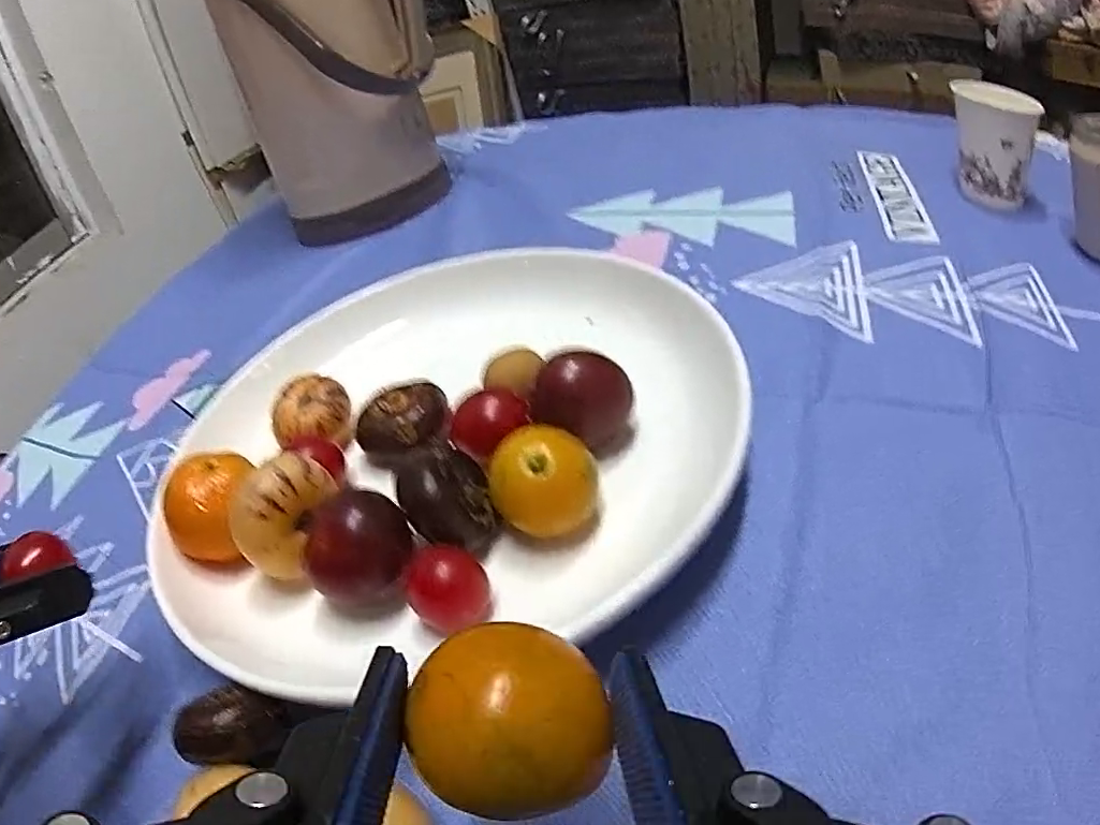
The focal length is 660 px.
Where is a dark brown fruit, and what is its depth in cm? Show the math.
Pixel: (441, 482)
Edge pixels: (418, 454), (484, 553)
Size in the image = √((484 − 418)² + (553 − 454)²) = 119 px
Actual size ≈ 4.1 cm
Depth = focal length × actual size ÷ size in the image = 660 × 4.1 ÷ 119 = 22.7 cm
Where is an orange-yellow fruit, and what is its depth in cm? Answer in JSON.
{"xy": [507, 719], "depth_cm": 10.2}
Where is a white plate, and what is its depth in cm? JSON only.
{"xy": [429, 322], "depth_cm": 35.2}
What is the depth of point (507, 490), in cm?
21.7
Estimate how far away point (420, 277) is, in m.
0.351
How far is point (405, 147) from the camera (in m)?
0.507
